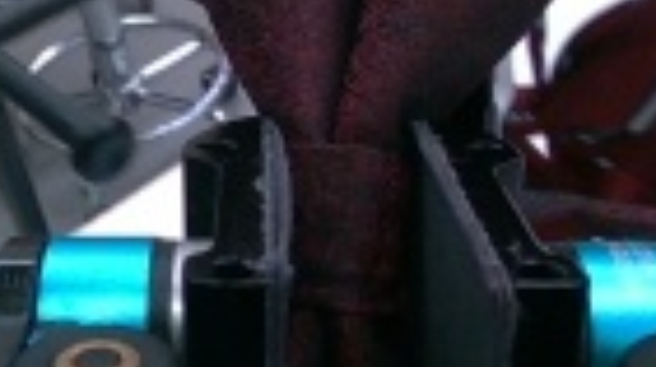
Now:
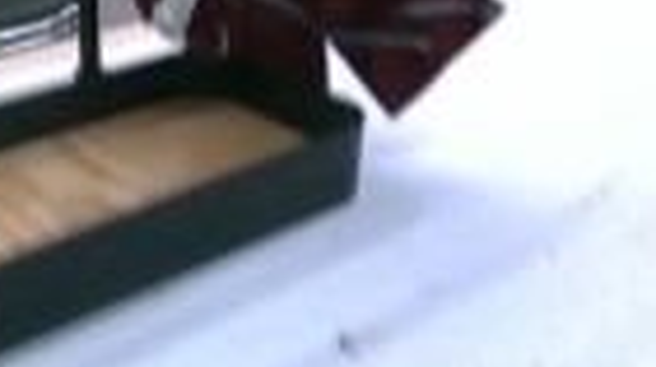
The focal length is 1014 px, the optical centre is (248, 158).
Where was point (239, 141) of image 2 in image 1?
hidden
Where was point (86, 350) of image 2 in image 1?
out of view
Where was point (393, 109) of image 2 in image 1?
out of view
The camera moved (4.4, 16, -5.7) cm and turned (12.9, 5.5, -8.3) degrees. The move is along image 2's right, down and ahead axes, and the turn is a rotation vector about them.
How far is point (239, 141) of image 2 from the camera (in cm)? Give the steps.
Match in image 1: hidden, so can't triangulate
Depth ≈ 38.1 cm
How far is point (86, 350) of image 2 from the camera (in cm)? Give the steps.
Match in image 1: out of view, so can't triangulate
Depth ≈ 28.0 cm
